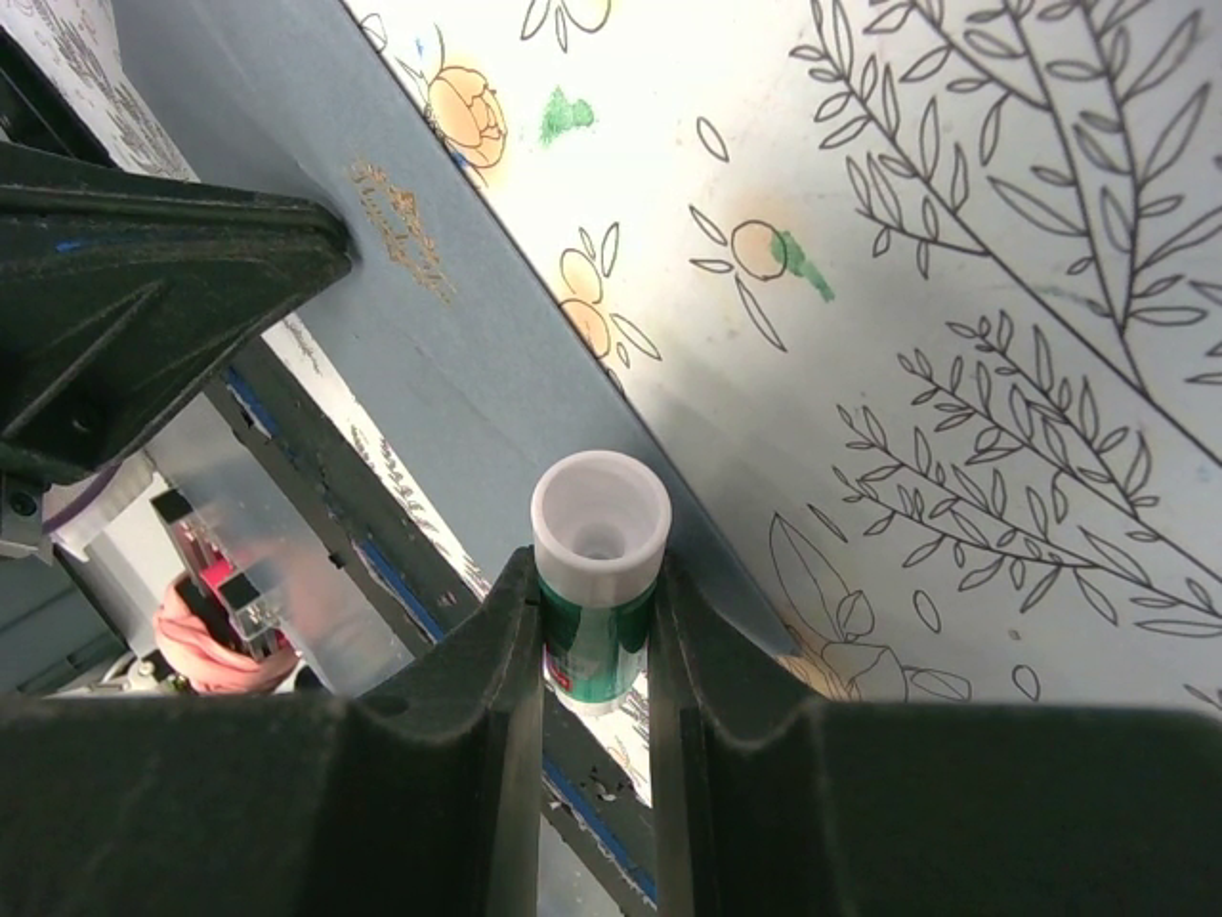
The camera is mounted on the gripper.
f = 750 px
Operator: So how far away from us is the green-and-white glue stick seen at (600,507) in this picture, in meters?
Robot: approximately 0.113 m
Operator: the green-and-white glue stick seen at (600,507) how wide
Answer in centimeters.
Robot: approximately 1.7 cm
